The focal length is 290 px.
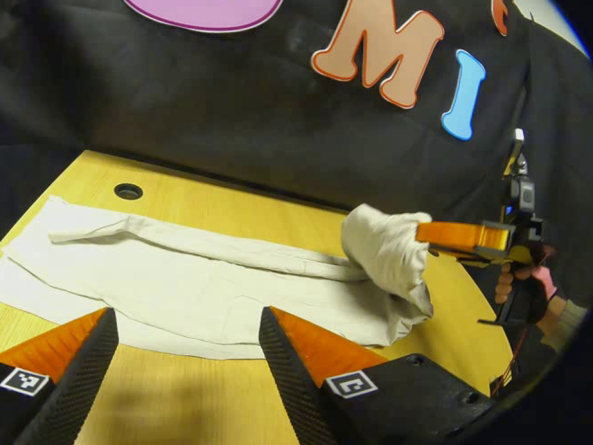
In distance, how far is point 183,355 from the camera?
27.5 cm

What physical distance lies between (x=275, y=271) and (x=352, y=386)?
374 millimetres

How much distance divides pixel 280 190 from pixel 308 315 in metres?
0.375

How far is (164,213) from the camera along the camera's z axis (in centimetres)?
46.2

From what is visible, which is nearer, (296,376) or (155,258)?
(296,376)

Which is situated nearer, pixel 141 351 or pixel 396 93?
pixel 141 351

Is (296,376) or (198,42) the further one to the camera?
(198,42)

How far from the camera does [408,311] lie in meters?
0.449

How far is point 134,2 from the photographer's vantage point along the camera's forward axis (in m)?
0.269

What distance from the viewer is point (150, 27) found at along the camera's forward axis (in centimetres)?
31.5

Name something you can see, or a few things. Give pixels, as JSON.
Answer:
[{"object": "table", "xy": [173, 430]}]

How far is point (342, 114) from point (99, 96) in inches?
19.05

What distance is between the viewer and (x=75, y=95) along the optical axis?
1.170 feet

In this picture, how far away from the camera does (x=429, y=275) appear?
682mm

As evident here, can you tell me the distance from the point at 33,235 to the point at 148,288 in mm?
190

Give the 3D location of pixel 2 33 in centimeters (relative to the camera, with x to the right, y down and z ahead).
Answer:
(-44.9, -36.6, 17.6)

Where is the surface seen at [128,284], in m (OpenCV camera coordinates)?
(-0.200, 0.094, 0.304)

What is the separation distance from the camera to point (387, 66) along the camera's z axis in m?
0.500
